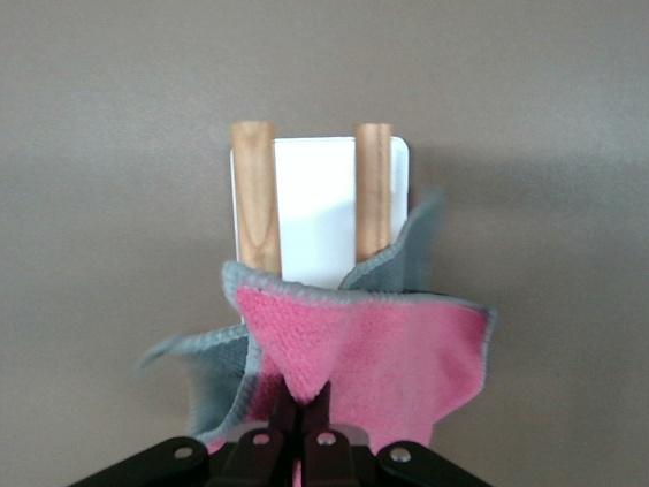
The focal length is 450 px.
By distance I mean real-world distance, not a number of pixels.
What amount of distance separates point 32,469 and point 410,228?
318mm

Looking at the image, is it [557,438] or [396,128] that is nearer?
[396,128]

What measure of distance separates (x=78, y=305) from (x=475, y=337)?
25.8 cm

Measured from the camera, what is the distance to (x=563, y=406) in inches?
11.80

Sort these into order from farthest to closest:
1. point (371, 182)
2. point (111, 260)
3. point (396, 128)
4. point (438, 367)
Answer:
point (111, 260) → point (396, 128) → point (438, 367) → point (371, 182)

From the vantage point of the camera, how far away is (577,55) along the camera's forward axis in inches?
10.19

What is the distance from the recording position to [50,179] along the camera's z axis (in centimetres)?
28.1

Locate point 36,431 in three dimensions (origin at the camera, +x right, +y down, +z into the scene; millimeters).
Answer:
(-204, 133, 314)

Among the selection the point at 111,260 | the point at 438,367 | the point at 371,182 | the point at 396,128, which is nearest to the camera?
the point at 371,182

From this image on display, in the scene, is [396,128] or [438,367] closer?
[438,367]

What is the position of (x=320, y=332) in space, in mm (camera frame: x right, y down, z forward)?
(-1, 27, 135)

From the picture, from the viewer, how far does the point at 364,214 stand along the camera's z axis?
0.17 meters

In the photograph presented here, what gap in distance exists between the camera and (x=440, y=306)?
24.2 centimetres

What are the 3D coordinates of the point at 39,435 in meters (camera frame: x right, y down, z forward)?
(-0.202, 0.137, 0.315)

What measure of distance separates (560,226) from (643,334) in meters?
0.10

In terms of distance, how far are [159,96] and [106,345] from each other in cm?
16.8

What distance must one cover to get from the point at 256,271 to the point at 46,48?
0.760ft

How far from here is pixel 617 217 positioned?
27.5 centimetres

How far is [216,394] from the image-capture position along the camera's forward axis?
19.6cm

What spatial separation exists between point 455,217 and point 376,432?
0.15m

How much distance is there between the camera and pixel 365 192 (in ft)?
0.55

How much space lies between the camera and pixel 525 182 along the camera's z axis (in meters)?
0.27

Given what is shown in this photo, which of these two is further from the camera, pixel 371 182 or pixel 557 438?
pixel 557 438
